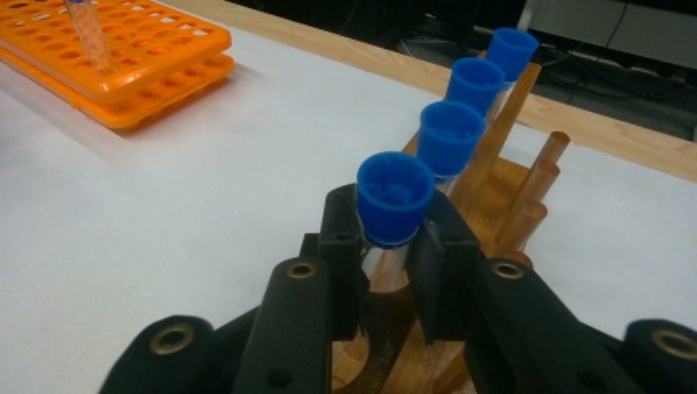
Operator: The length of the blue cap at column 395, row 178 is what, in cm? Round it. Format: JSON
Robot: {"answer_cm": 2}
